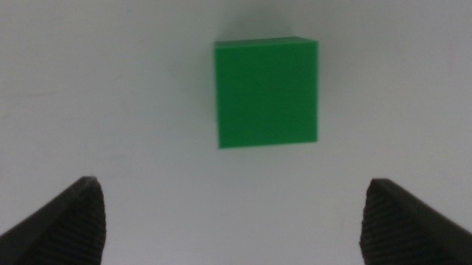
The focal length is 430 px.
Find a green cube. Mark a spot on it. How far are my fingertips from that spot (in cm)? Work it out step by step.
Where the fingertips would meet: pixel (235, 208), depth: about 11.9 cm
Green cube: pixel (265, 66), depth: about 19.8 cm
Ahead = object depth - fingertip depth = 19.8 - 11.9 = 7.9 cm
Right of the fingertips: about 1.8 cm
Down from the fingertips: about -4.4 cm
Total distance = sqrt(ahead^2 + right^2 + down^2) = sqrt(7.9^2 + 1.8^2 + (-4.4)^2) = 9.2 cm
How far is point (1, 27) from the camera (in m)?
0.241
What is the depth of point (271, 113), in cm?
20.2
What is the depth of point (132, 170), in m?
0.257
